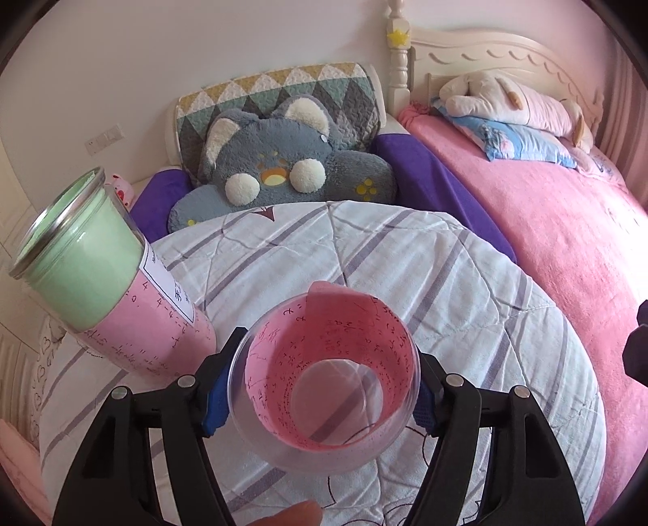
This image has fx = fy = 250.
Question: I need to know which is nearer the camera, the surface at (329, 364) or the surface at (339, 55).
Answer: The surface at (329, 364)

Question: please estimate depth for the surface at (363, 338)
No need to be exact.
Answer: 10 cm

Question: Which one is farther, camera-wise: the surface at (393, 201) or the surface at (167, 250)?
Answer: The surface at (393, 201)

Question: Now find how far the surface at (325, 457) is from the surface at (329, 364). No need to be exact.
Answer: 8 cm

